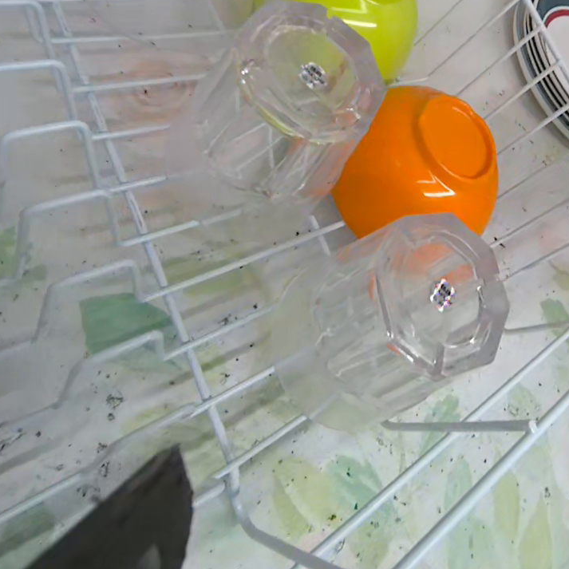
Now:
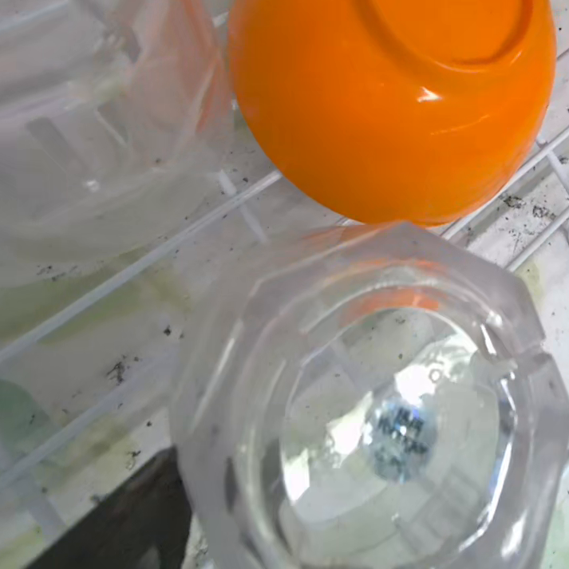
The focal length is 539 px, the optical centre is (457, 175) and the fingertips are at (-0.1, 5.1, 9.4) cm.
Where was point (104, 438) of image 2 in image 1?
[210, 361]
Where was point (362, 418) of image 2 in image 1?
[431, 284]
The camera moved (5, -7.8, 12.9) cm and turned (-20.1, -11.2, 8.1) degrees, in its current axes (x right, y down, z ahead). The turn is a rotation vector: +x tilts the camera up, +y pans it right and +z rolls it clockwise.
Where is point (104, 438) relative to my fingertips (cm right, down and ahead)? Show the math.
Same point in image 1: (210, 361)
Lens distortion: small
With the camera's turn undone = (210, 361) rotated by (20.1, 11.2, -8.1) degrees = (352, 182)
Disparity in y = 182 - 438 = -256 px
Pixels from centre = 182 - 175 = 7 px
Depth = (focal length · move down - pixels from centre · move ahead) / disparity = (539 · (-7.8) - 7 · 12.9) / (-256) = (-4204.2 - 90.3) / (-256) = -4294.5 / (-256) = 16.8 cm
Right of the camera ≈ -11.0 cm
Down from the camera ≈ 7.7 cm
Offset = (right, down, depth) - fingertips = (-11.0, 7.7, 16.8) - (-0.1, 5.1, 9.4) = (-10.9, 2.6, 7.4) cm
Between the fingers? no
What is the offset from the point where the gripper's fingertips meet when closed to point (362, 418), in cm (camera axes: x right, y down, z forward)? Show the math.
Same point in image 1: (431, 284)
Lens distortion: small
With the camera's turn undone = (431, 284) rotated by (20.1, 11.2, -8.1) degrees = (540, 88)
Disparity in y = 88 - 418 = -330 px
Pixels from centre = 88 - 175 = -87 px
Depth = (focal length · move down - pixels from centre · move ahead) / disparity = (539 · (-7.8) - (-87) · 12.9) / (-330) = (-4204.2 - (-1122.3)) / (-330) = -3081.9 / (-330) = 9.3 cm
Right of the camera ≈ -1.6 cm
Down from the camera ≈ 3.9 cm
Offset = (right, down, depth) - fingertips = (-1.6, 3.9, 9.3) - (-0.1, 5.1, 9.4) = (-1.5, -1.2, -0.1) cm
Between the fingers? maybe
